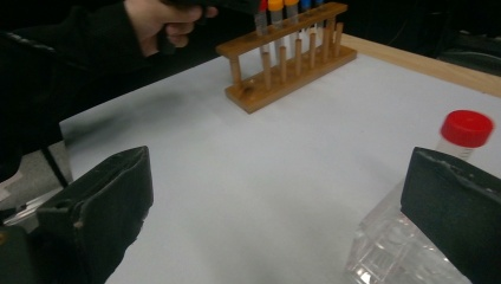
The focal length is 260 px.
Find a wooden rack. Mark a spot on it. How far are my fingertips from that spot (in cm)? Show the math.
Where the fingertips would meet: pixel (270, 156), depth ≈ 11.2 cm
Wooden rack: pixel (253, 91), depth ≈ 39.4 cm
Ahead = object depth - fingertip depth = 39.4 - 11.2 = 28.2 cm
Right of the fingertips ≈ -0.4 cm
Down from the fingertips ≈ -8.3 cm
Distance = sqrt(ahead^2 + right^2 + down^2) = sqrt(28.2^2 + (-0.4)^2 + (-8.3)^2) = 29.4 cm
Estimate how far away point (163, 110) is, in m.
0.414
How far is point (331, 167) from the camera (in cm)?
28.7
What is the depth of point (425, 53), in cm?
146.7
